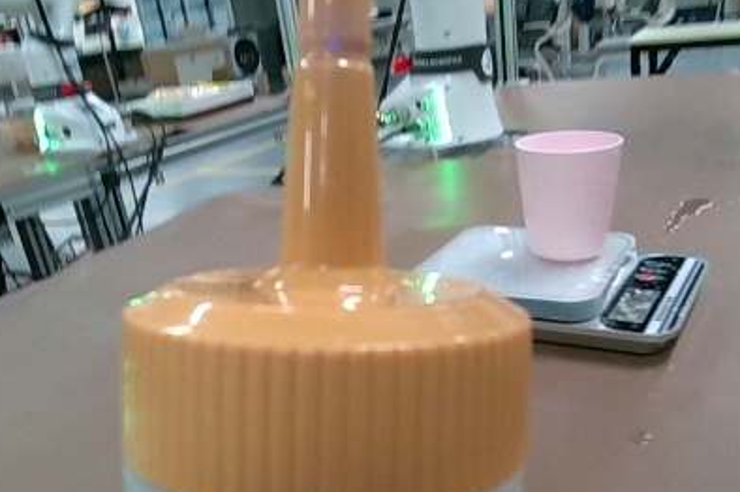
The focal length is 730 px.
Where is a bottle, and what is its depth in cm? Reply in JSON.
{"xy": [323, 432], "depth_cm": 6.7}
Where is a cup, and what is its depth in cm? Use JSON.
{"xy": [566, 166], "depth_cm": 49.7}
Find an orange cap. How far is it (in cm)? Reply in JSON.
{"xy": [327, 385], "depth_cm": 6.7}
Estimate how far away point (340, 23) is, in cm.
8.3
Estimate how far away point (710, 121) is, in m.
1.100
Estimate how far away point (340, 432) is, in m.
0.067
